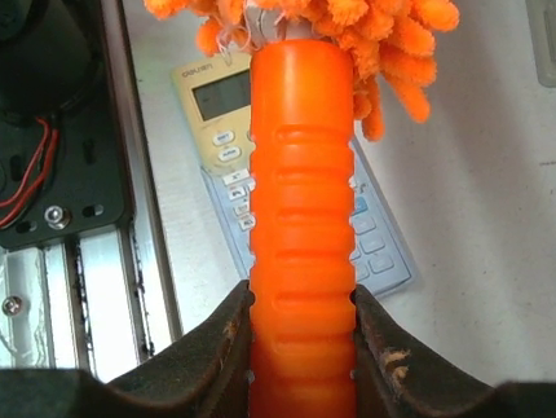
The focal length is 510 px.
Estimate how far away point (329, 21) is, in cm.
10.9
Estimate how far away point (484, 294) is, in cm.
26.0
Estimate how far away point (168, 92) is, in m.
0.299
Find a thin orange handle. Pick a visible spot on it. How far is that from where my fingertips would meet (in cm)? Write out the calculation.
Where the fingertips would meet: at (306, 293), depth ≈ 14.9 cm
Thin orange handle: at (303, 280), depth ≈ 11.0 cm
Forward = object depth - fingertip depth = 11.0 - 14.9 = -3.9 cm
Right of the fingertips ≈ 0.0 cm
Down from the fingertips ≈ -0.7 cm
Total distance = sqrt(forward^2 + right^2 + down^2) = sqrt((-3.9)^2 + 0.0^2 + (-0.7)^2) = 4.0 cm
